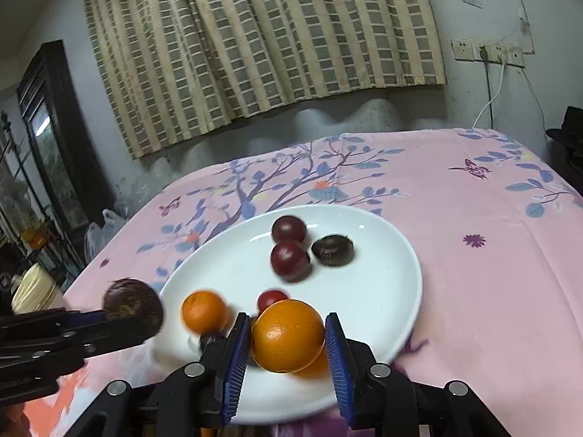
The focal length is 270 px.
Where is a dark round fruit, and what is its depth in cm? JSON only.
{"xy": [287, 227], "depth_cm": 28.6}
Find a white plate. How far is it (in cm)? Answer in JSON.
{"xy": [374, 295], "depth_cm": 22.0}
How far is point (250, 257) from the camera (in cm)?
31.5
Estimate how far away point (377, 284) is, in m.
0.226
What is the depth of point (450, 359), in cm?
15.4
